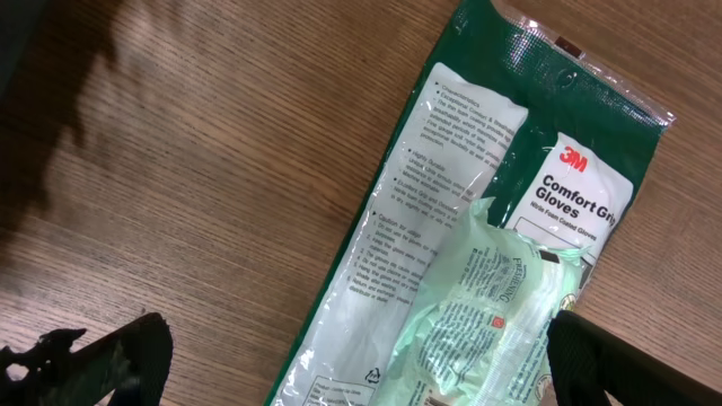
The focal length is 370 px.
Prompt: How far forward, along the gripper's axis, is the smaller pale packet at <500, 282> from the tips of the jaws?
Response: ~5.1 cm

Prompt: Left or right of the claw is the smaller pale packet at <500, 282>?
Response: Right

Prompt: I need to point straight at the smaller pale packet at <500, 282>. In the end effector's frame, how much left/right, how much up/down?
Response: Right: 5.8 cm / down: 2.3 cm

